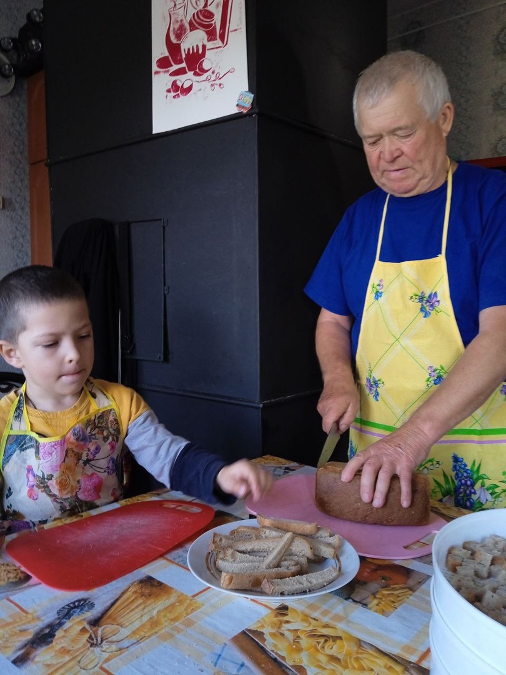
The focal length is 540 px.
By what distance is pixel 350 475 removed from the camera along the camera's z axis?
34.6 inches

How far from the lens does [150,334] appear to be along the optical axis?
2.02 m

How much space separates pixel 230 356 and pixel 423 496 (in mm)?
985

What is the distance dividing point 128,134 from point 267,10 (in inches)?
26.7

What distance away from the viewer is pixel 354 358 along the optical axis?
1.36 meters

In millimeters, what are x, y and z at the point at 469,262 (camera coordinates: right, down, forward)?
(463, -160, 1149)

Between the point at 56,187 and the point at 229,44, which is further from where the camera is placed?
the point at 56,187

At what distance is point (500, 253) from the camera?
1098 mm

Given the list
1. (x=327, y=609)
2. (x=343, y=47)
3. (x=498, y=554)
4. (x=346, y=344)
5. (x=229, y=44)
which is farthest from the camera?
(x=343, y=47)

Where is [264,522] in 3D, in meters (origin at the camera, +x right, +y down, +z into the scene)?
(0.02, 0.29, 0.84)

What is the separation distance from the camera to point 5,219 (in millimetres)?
3688

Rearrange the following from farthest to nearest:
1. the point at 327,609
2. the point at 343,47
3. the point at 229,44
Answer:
the point at 343,47 > the point at 229,44 > the point at 327,609

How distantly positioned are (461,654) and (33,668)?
17.1 inches

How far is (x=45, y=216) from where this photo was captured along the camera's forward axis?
3.70 metres

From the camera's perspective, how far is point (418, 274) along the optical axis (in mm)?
1208

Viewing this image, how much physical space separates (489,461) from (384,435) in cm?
23

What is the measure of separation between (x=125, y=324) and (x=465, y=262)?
1339 mm

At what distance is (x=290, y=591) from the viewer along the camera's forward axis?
68 cm

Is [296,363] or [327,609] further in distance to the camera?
[296,363]

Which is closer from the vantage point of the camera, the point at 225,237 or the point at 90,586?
the point at 90,586

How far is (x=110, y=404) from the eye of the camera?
1247 millimetres

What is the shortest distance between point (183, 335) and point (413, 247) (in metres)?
0.95

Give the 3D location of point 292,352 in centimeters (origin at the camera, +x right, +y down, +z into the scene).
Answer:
(13, 5, 184)
